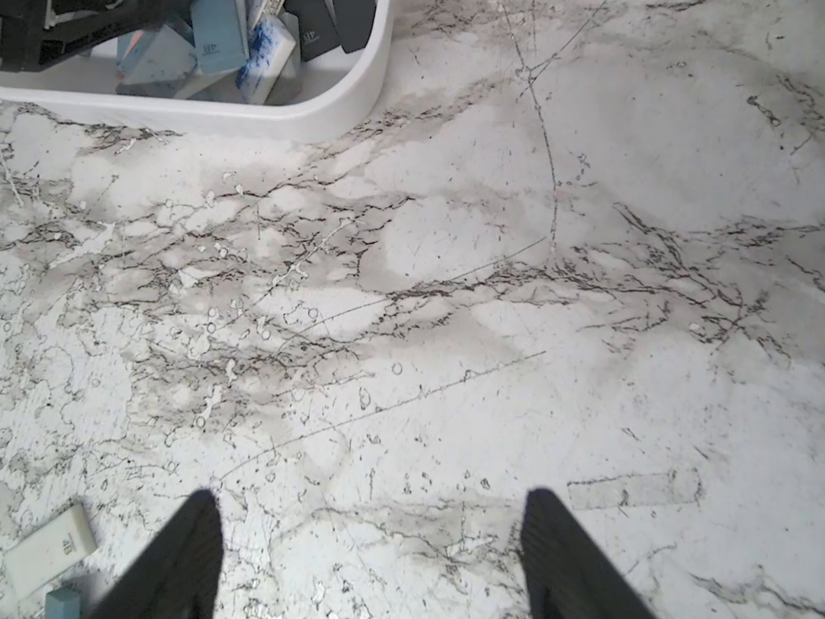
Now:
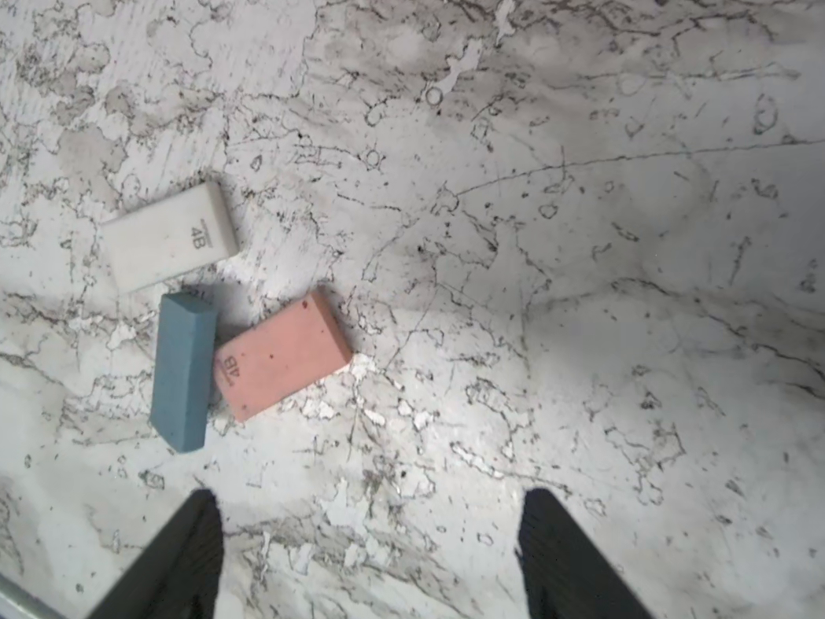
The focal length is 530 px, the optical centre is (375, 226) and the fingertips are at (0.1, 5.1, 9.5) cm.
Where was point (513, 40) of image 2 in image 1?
[237, 382]
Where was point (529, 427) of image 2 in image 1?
out of view
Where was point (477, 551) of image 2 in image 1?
out of view
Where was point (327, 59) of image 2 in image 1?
[140, 411]
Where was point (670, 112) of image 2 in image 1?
[320, 406]
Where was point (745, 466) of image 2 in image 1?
[406, 616]
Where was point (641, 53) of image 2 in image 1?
[300, 377]
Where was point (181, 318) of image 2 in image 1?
[55, 607]
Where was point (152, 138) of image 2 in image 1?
[40, 483]
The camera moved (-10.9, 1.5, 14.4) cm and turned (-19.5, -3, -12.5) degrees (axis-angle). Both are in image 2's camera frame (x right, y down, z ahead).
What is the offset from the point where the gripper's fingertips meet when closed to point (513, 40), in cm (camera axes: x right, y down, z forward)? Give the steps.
In image 1: (237, 382)
Lens distortion: small
Without the rotation = (237, 382) rotated by (19.5, 3, 12.5) degrees = (260, 169)
Shift in x = 260 - 513 = -253 px
Pixels from centre = 260 - 375 = -115 px
Depth = (focal length * move right - pixels from centre * move ahead) / shift = (530 * (-10.9) - (-115) * 14.4) / (-253) = (-5777 - (-1656)) / (-253) = -4121 / (-253) = 16.3 cm
Right of the camera ~ 4.3 cm
Down from the camera ~ -5.3 cm
From the fingertips = (right, down, depth) - fingertips = (4.3, -5.3, 16.3) - (0.1, 5.1, 9.5) = (4.2, -10.4, 6.8) cm
Between the fingers? no
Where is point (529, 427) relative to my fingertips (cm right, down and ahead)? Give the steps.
In image 1: out of view, so can't triangulate
Depth by eye ~ 17.0 cm
Right of the camera ~ 5.0 cm
Down from the camera ~ 6.0 cm
From the fingertips = (right, down, depth) - fingertips = (5.0, 6.0, 17.0) - (0.1, 5.1, 9.5) = (4.9, 0.9, 7.5) cm
Between the fingers? no
